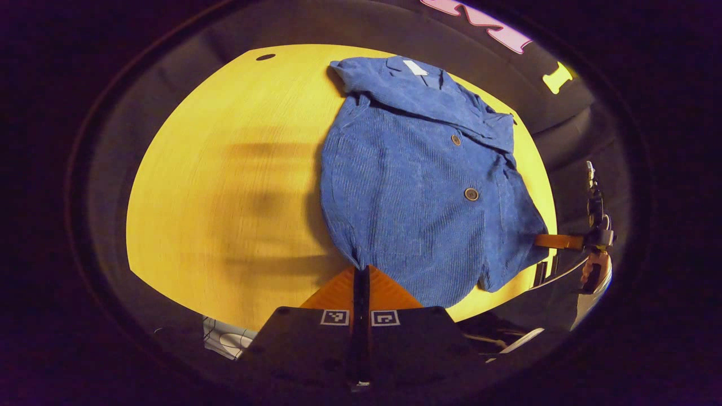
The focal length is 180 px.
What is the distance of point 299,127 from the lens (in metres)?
0.217

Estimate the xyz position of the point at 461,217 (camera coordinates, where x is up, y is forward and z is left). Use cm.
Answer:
(-1.6, 21.3, -13.0)

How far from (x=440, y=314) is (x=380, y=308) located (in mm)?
33

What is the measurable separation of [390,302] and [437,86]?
49.3cm

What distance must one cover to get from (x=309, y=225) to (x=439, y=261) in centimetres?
15.8

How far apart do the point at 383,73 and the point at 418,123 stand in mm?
181

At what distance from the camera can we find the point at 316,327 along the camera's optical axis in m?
0.063

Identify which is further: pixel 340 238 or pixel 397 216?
pixel 397 216

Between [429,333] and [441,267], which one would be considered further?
[441,267]

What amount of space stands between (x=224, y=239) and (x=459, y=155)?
0.358m

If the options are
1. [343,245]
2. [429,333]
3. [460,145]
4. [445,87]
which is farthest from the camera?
[445,87]

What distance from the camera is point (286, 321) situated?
64 millimetres

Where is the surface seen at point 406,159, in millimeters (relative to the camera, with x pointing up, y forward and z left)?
(73, 231, -60)

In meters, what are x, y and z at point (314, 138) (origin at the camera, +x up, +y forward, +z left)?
(0.102, 0.217, 0.063)

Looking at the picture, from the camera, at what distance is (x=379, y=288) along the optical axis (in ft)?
0.354

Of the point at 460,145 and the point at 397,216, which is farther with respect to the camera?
the point at 460,145

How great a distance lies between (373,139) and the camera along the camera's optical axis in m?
0.229

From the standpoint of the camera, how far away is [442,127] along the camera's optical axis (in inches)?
10.12

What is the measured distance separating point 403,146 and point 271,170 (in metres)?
0.178

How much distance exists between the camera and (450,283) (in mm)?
188

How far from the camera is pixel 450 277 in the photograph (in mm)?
190

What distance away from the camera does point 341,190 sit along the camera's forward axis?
0.197m

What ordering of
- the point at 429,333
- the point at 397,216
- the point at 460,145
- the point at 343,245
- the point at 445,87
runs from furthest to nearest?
the point at 445,87
the point at 460,145
the point at 397,216
the point at 343,245
the point at 429,333
